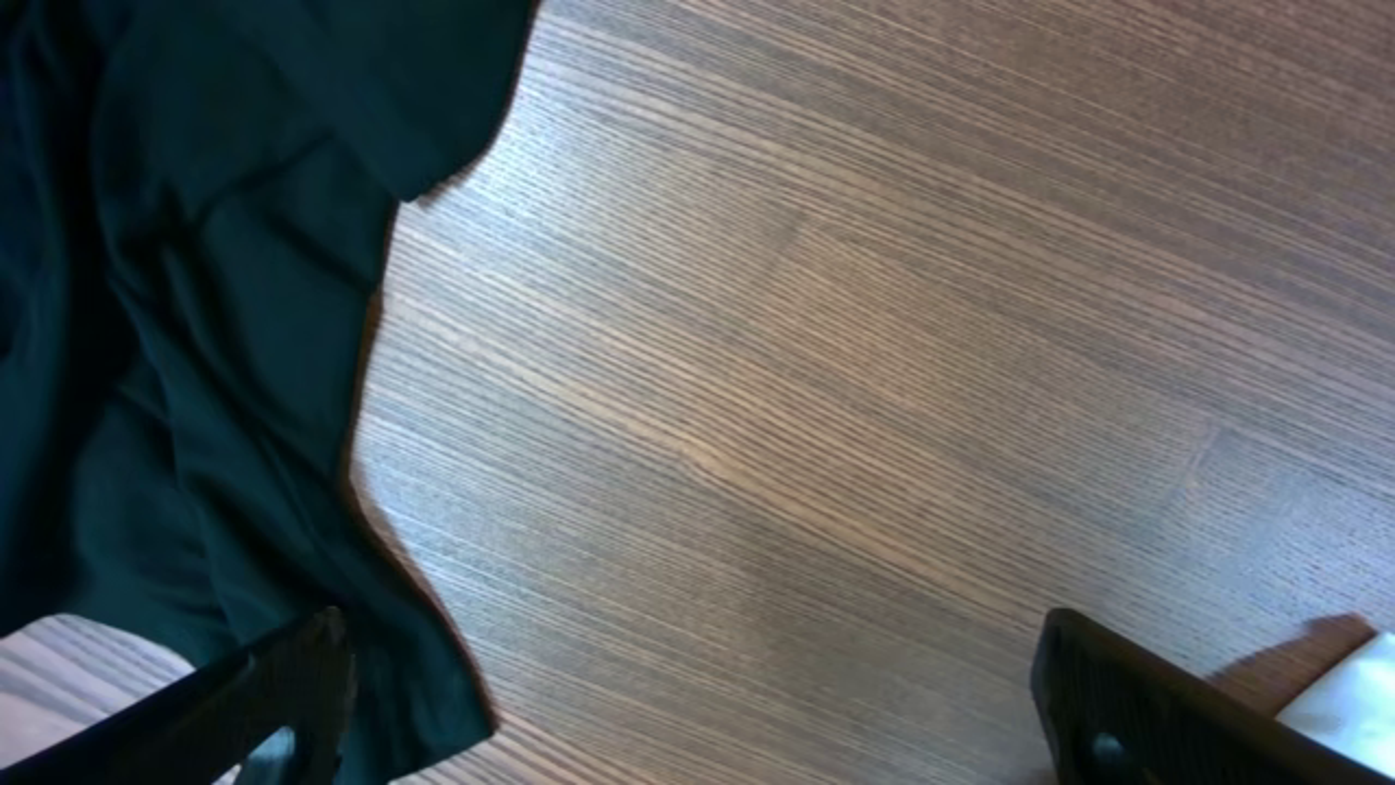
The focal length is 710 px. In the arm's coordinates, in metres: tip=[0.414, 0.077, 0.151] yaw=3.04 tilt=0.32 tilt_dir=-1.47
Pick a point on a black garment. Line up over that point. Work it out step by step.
Black garment: pixel (225, 127)
Where the gripper would land: (725, 422)
Gap right in the picture ~ -0.170 m
Gap up in the picture ~ 0.099 m
Picture right, in the arm's axes = (cos(yaw), sin(yaw)) = (cos(3.04), sin(3.04)) = (-0.995, 0.101)
Picture up, in the arm's axes = (-sin(yaw), cos(yaw)) = (-0.101, -0.995)
Move = gap right * picture right + gap up * picture up = -0.170 * (-0.995, 0.101) + 0.099 * (-0.101, -0.995) = (0.159, -0.116) m
Target = tip + move = (0.414, 0.077) + (0.159, -0.116) = (0.573, -0.039) m
Distance to move = sqrt(0.159**2 + (-0.116)**2) = 0.197 m
Already lined up (within 0.02 m)? 0.197 >= 0.02, so no
